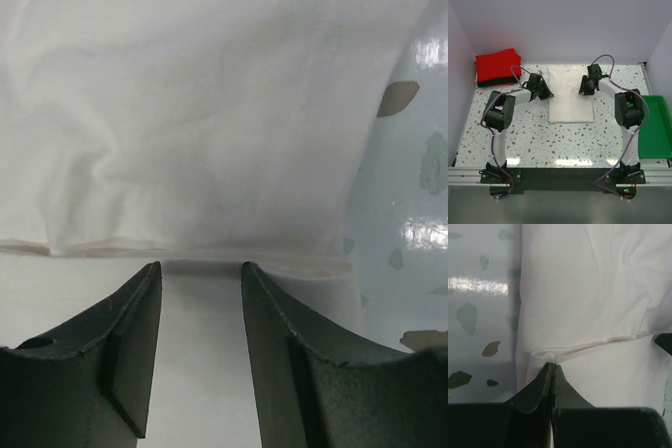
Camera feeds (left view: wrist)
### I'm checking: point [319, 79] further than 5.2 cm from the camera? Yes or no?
Yes

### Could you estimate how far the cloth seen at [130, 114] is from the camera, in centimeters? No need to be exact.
14

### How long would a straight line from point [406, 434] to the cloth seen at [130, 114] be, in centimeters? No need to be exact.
13

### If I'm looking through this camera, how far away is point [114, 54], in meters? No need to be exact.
0.14

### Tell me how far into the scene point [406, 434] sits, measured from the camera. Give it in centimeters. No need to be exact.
4

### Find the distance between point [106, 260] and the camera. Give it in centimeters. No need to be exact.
17

